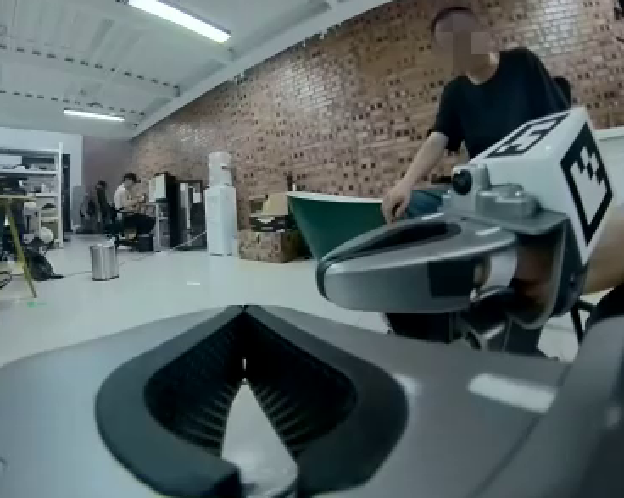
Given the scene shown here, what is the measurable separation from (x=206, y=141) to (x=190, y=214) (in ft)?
3.726

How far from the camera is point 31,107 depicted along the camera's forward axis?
7.778 feet

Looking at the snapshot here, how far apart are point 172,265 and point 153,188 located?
5.979 feet

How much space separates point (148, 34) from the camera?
2019mm

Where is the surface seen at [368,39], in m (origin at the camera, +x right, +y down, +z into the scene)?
(0.682, -2.001, 2.046)

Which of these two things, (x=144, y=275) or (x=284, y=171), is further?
(x=284, y=171)

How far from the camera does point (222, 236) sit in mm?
2867

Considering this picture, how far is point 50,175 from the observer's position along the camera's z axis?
2.891 m

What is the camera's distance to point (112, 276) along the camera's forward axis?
1.846m

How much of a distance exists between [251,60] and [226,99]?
662 millimetres

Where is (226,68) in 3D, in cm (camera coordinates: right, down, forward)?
(-111.7, -253.0, 287.1)

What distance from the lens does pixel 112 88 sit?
9.716ft

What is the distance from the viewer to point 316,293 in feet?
5.433

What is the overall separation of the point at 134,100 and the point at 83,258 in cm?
319.8

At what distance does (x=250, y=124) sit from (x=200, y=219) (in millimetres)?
1497

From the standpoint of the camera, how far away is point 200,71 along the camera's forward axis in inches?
125.49

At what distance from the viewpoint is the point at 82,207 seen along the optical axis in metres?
5.918

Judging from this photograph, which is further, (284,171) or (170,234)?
(170,234)

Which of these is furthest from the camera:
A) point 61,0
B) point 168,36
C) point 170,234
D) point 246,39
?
point 170,234

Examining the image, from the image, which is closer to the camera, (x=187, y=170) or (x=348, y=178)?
(x=348, y=178)

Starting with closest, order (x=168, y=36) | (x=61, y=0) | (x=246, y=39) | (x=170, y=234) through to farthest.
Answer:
(x=61, y=0), (x=168, y=36), (x=246, y=39), (x=170, y=234)

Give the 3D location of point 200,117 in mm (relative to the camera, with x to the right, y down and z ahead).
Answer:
(-1648, -1984, 3287)

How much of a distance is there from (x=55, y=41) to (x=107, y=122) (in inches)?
107.39
